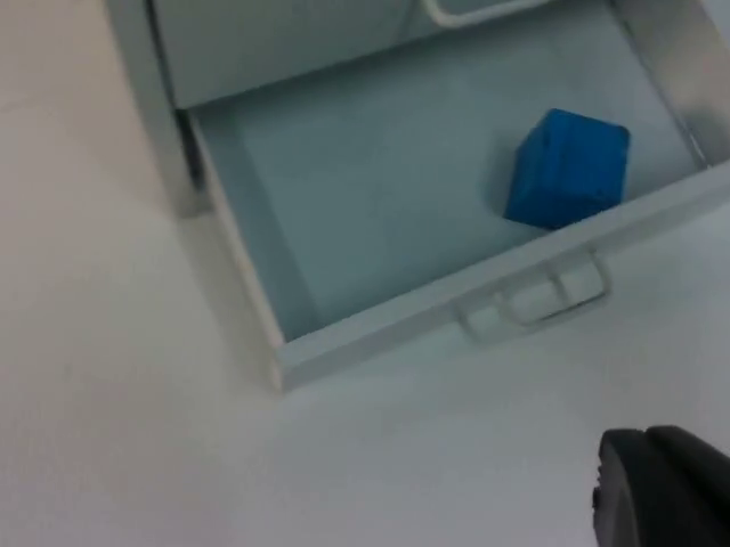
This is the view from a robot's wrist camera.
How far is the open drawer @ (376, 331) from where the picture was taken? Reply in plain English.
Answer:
It's 13.1 inches away.
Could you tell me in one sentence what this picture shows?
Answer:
A pulled-out grey drawer with a blue block inside it stands over a pale surface, and part of a black object shows in the bottom right corner.
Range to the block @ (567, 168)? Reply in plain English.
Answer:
Around 15.2 inches.
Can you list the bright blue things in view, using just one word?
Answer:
Block
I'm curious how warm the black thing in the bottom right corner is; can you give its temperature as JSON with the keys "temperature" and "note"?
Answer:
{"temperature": null, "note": "The photo can't show how warm it is, so I can't tell."}
